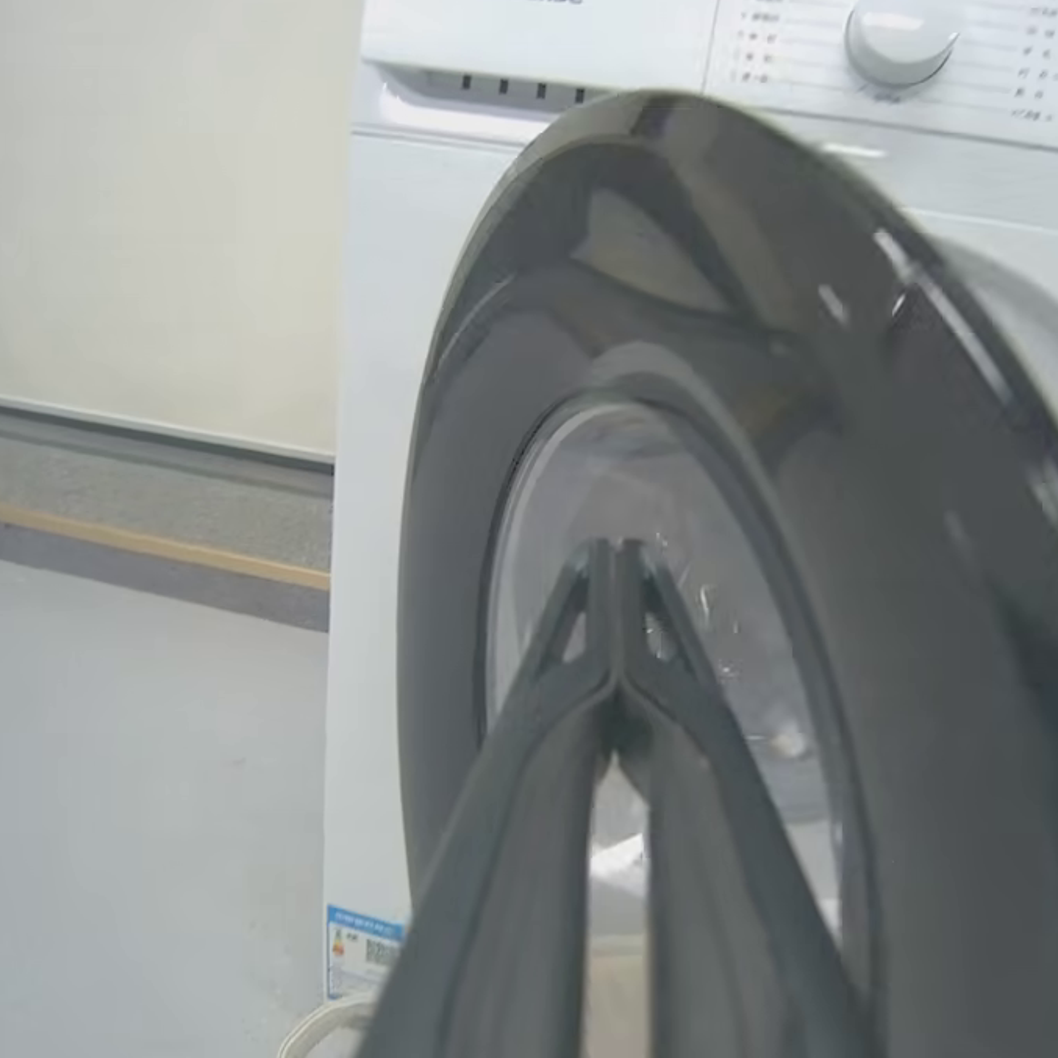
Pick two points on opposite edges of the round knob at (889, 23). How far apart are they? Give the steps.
Actual size ≈ 5.2 cm
Edge pixels: (854, 5), (949, 54)
Size in the image = √((949 − 854)² + (54 − 5)²) = 107 px
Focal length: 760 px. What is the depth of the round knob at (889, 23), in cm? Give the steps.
Distance = focal length × actual size / size in the image = 760 × 5.2 / 107 = 36.9 cm
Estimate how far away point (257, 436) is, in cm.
136.5
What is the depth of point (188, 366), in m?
1.337
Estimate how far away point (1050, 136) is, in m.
0.378
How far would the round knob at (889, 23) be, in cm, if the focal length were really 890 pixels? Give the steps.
Distance = focal length × actual size / size in the image = 890 × 5.2 / 107 = 43.3 cm
